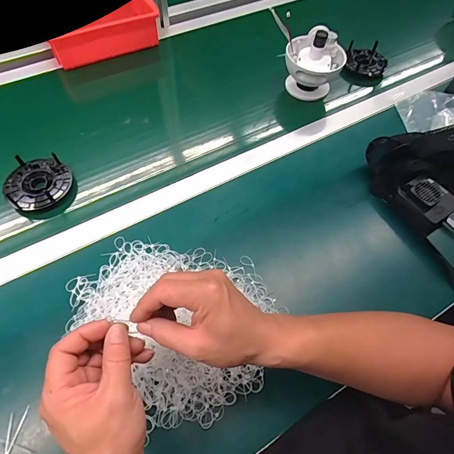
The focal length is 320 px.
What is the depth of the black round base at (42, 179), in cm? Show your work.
Edge pixels: (3, 183), (73, 183)
Actual size ≈ 11.4 cm
Apparent size = 73 − 3 = 70 px
Depth = focal length × actual size ÷ apparent size = 320 × 11.4 ÷ 70 = 52.1 cm
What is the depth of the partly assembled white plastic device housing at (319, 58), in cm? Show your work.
Edge pixels: (315, 26), (315, 101)
Actual size ≈ 14.7 cm
Apparent size = 101 − 26 = 75 px
Depth = focal length × actual size ÷ apparent size = 320 × 14.7 ÷ 75 = 62.7 cm
